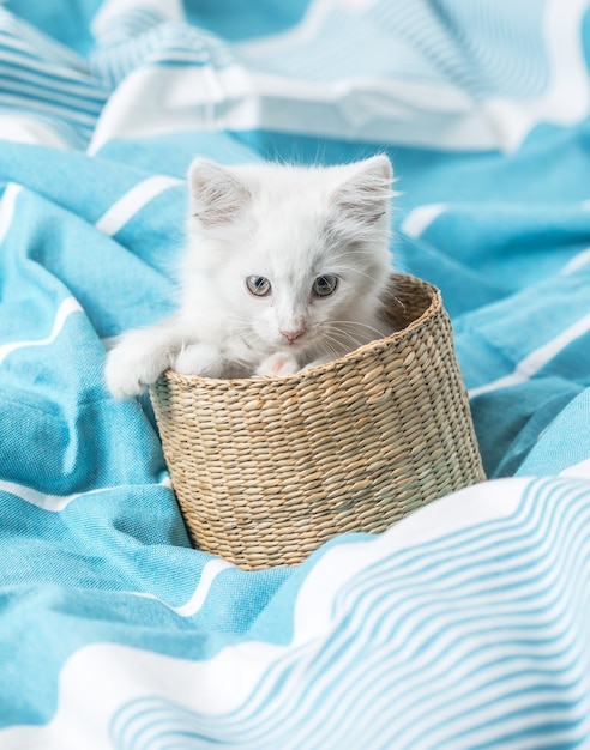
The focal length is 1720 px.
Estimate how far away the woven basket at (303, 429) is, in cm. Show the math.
Opposite edges: (173, 493), (461, 370)
Actual size: about 12.9 cm
Size in the image = sqrt((461 - 173)^2 + (493 - 370)^2) = 313 px
Depth = focal length * actual size / size in the image = 1720 * 12.9 / 313 = 70.9 cm
